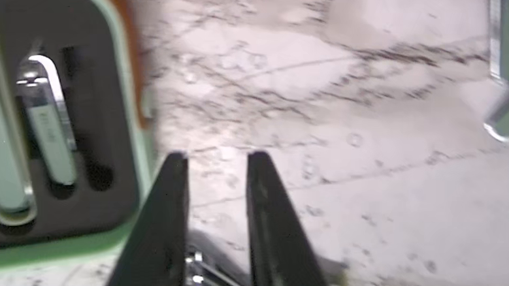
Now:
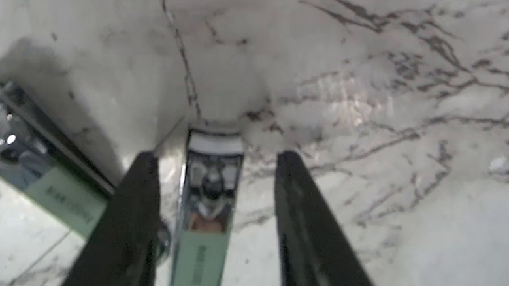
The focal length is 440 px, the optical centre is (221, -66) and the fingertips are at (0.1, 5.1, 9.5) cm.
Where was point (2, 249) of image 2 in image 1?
[438, 27]
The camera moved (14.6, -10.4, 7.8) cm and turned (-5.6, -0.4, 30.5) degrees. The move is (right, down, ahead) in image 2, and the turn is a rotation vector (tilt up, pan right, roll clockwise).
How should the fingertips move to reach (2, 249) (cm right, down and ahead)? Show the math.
Match in image 1: (438, 27)
Lens distortion: small
With the camera's turn undone = (438, 27) rotated by (5.6, 0.4, -30.5) degrees = (447, -138)
Shift in x = 447 - 2 = 445 px
Pixels from centre = 447 - 221 = 226 px
Depth = (focal length · move right - pixels from centre · move ahead) / shift = (440 · 14.6 - 226 · 7.8) / 445 = (6424 - 1762.8) / 445 = 4661.2 / 445 = 10.5 cm
Right of the camera ≈ -5.2 cm
Down from the camera ≈ 7.0 cm
Offset = (right, down, depth) - fingertips = (-5.2, 7.0, 10.5) - (0.1, 5.1, 9.5) = (-5.3, 1.9, 1.0) cm
Between the fingers? no
